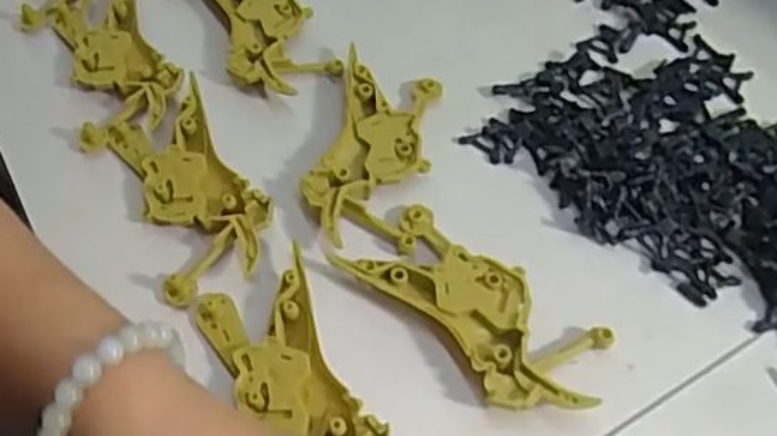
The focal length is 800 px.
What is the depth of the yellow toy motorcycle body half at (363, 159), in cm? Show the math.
Edges: (351, 45), (400, 246)
Physical size ≈ 9.1 cm
Size in the image = sqrt((400 - 351)^2 + (246 - 45)^2) = 207 px
Depth = focal length * physical size / size in the image = 800 * 9.1 / 207 = 35.2 cm
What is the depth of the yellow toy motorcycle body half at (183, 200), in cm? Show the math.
Edges: (118, 123), (209, 268)
Physical size ≈ 7.5 cm
Size in the image = sqrt((209 - 118)^2 + (268 - 123)^2) = 171 px
Depth = focal length * physical size / size in the image = 800 * 7.5 / 171 = 35.1 cm
